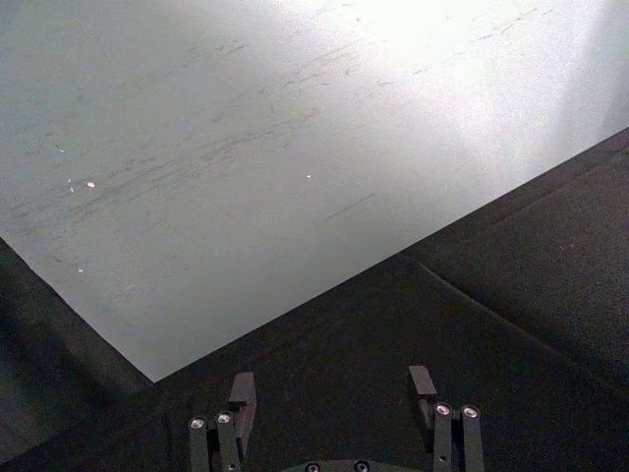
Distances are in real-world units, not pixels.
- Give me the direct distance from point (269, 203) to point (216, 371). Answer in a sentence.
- It comes to 35.1cm.
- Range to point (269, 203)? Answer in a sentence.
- Its depth is about 67.3cm.
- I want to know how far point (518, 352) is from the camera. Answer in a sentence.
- I'd estimate 27.9cm.
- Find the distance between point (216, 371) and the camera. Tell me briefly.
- Around 37.5cm.
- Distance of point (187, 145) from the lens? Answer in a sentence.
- It's about 60.1cm away.
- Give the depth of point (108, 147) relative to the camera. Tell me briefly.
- 56.7cm from the camera.
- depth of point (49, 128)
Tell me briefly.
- Estimated at 53.6cm.
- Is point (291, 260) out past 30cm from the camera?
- Yep
